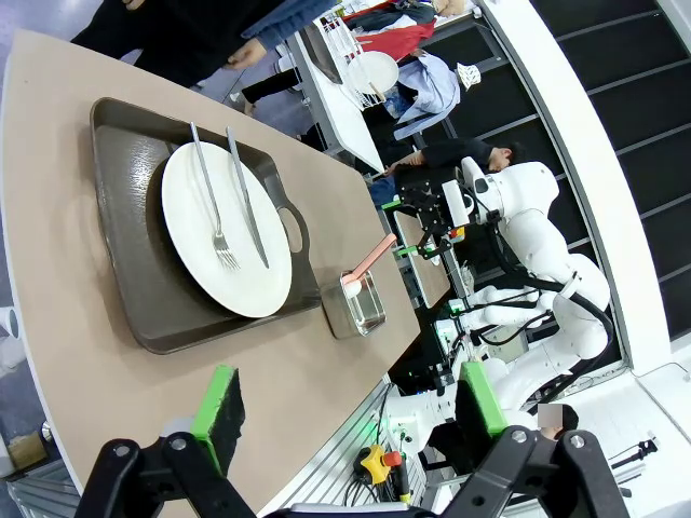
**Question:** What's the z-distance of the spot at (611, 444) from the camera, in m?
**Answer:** 2.69

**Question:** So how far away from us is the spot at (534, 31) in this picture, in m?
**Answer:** 4.05

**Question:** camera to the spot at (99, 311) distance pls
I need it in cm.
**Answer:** 31

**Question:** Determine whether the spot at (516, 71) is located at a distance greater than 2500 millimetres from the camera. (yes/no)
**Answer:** Yes.

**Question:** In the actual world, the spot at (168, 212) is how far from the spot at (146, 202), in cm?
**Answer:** 3

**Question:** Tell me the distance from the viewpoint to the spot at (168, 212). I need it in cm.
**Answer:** 41

